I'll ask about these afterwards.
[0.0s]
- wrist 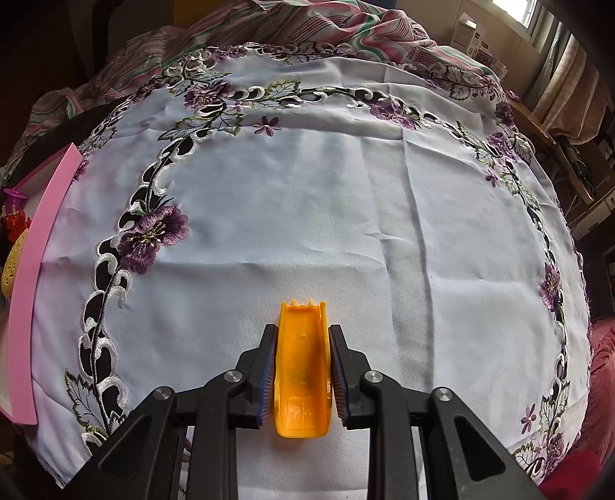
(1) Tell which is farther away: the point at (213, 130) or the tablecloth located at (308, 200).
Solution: The point at (213, 130).
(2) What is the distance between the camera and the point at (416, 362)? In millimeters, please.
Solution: About 123 millimetres.
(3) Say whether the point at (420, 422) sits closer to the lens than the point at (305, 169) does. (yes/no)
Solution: Yes.
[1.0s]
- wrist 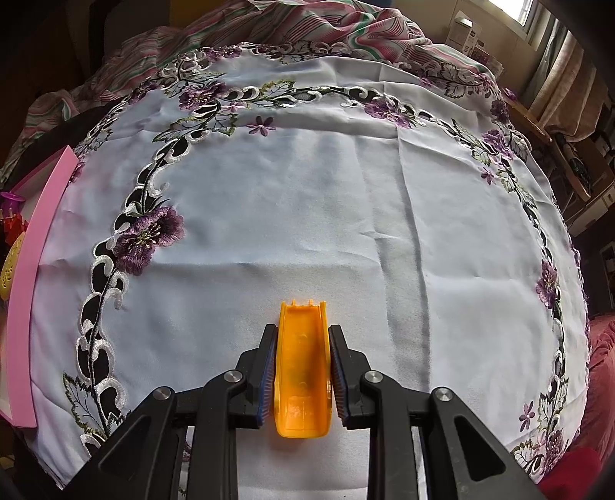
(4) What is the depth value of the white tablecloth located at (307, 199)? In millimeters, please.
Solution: About 164 millimetres.
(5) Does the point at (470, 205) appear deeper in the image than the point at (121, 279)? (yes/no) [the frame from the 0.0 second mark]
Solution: Yes.
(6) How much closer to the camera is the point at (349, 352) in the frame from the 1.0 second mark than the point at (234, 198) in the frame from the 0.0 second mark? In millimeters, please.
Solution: 64 millimetres.
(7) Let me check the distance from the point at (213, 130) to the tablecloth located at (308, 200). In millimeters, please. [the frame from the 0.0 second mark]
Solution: About 126 millimetres.
